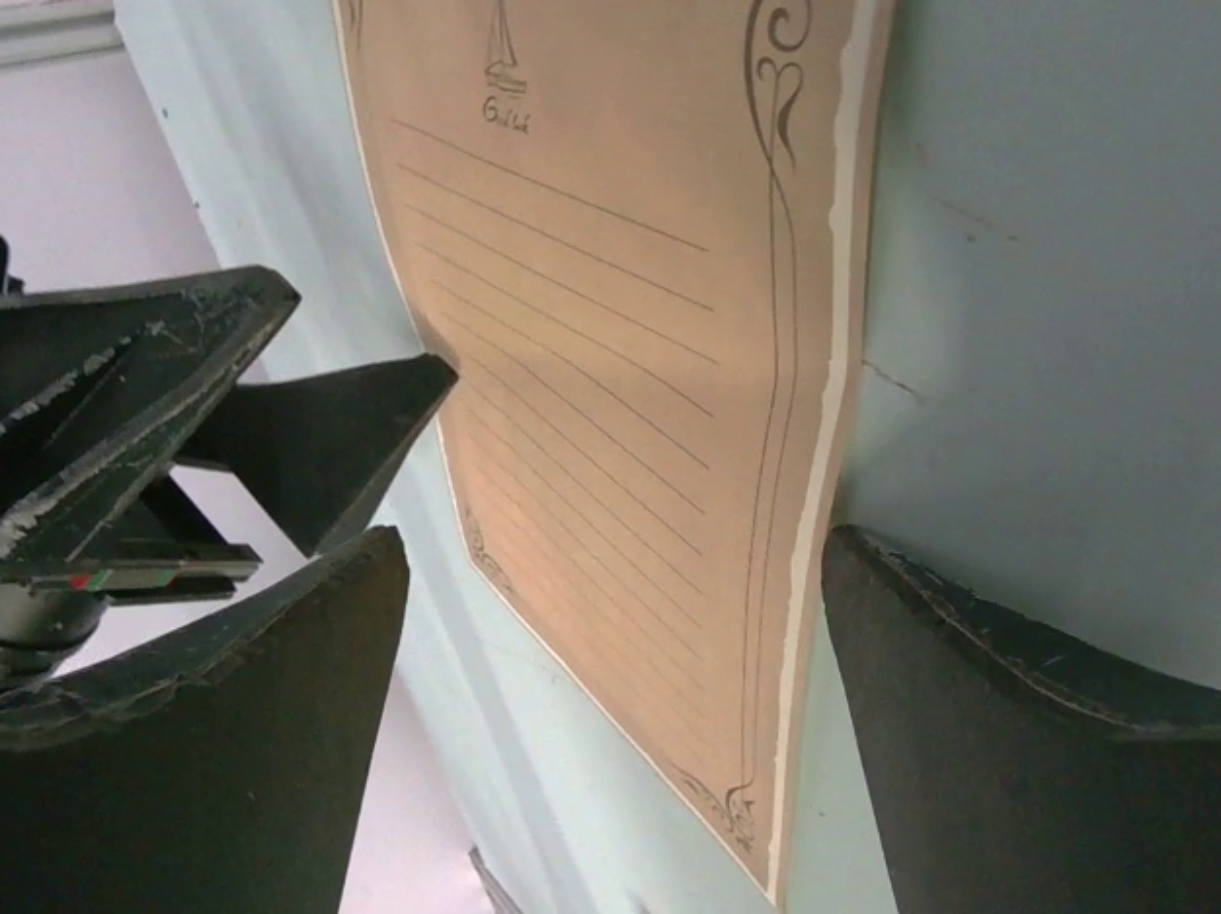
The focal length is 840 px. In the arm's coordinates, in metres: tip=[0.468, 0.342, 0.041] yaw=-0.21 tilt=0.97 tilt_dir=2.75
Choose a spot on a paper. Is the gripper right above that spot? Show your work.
Paper: at (617, 125)
Where the gripper would land: (747, 475)
Offset right in the picture ≈ -0.042 m
Offset up in the picture ≈ 0.054 m
Picture right, in the arm's axes = (cos(yaw), sin(yaw)) = (cos(-0.21), sin(-0.21)) = (0.978, -0.208)
Picture up, in the arm's axes = (-sin(yaw), cos(yaw)) = (0.208, 0.978)
Move = offset right × picture right + offset up × picture up = -0.042 × (0.978, -0.208) + 0.054 × (0.208, 0.978) = (-0.030, 0.062) m
New position = tip + move = (0.468, 0.342) + (-0.030, 0.062) = (0.438, 0.404) m
Length of the move = √((-0.030)² + 0.062²) = 0.069 m
Lined up (within 0.02 m)? 0.069 ≥ 0.02, so no
